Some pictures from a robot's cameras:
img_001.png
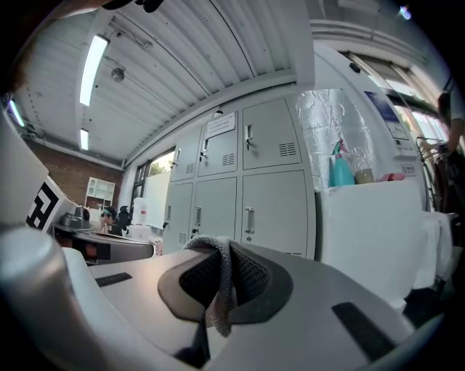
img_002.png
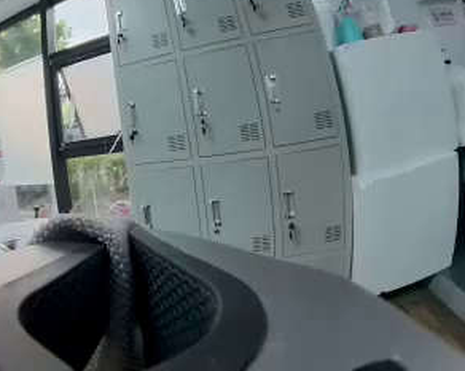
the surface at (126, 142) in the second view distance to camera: 94.4 centimetres
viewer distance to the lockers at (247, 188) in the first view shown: 48.8 centimetres
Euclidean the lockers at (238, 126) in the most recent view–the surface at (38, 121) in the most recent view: 178.7 centimetres
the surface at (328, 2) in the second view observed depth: 94.6 centimetres
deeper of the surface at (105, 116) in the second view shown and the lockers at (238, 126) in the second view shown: the surface at (105, 116) in the second view shown
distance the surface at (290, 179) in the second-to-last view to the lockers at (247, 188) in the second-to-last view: 18.6 centimetres
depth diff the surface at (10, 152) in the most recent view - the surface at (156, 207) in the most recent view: 61.4 centimetres
